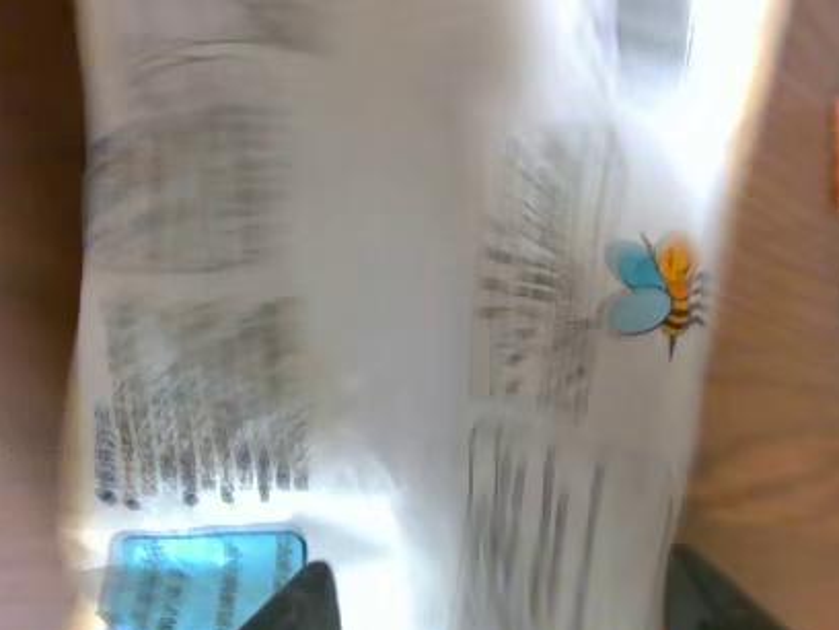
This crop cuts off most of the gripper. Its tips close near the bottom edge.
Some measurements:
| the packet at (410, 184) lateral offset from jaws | left by 20 mm |
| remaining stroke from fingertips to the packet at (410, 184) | 105 mm |
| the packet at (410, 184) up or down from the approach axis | up |
